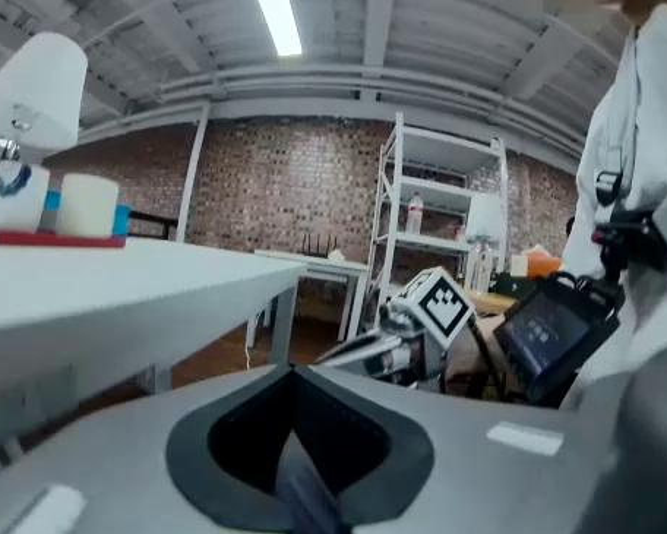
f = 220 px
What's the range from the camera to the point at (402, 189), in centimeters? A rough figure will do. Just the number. 177
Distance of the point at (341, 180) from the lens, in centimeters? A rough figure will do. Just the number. 227
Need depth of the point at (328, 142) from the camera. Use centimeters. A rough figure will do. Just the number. 224
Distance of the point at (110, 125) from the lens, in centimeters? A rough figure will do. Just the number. 200
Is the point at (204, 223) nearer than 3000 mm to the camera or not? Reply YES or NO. YES
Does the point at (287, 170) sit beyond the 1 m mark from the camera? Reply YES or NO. YES
